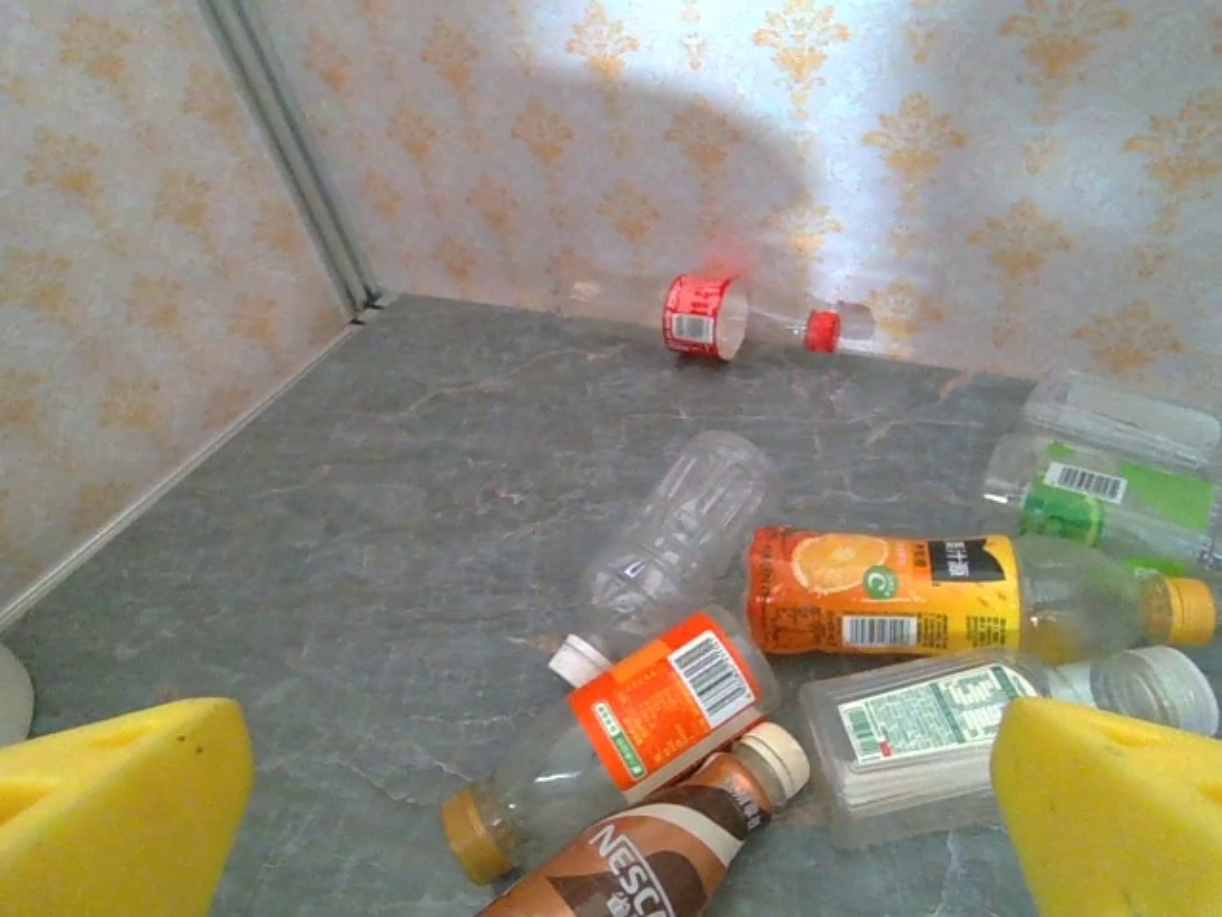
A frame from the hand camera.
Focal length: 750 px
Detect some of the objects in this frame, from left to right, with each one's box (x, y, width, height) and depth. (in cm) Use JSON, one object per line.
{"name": "clear plastic bottle", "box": [443, 608, 336, 277], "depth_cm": 32.0}
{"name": "brown Nescafe bottle", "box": [481, 722, 329, 195], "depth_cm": 28.5}
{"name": "clear plastic bottle", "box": [550, 432, 229, 254], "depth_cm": 38.7}
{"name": "clear plastic bottle", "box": [561, 273, 313, 88], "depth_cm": 56.1}
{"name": "clear bottle orange label", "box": [569, 613, 191, 189], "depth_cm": 32.7}
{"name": "clear plastic bottle", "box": [747, 527, 471, 136], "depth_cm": 33.1}
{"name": "clear bottle orange label", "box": [747, 527, 273, 128], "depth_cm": 35.6}
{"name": "clear plastic bottle", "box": [800, 648, 418, 200], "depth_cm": 29.0}
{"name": "clear plastic bottle", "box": [976, 434, 246, 141], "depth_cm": 35.0}
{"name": "clear plastic container", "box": [1023, 371, 199, 103], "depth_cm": 40.9}

